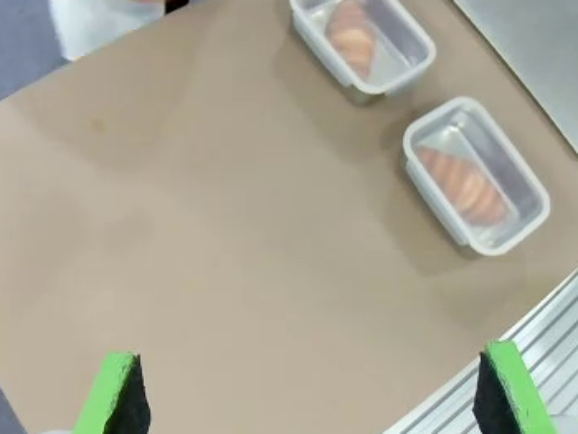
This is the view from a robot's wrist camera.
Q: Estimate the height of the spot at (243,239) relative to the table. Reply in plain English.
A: The spot at (243,239) is 0.0 centimetres above the table.
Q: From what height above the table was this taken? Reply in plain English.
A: The camera is 67.5 centimetres above the table.
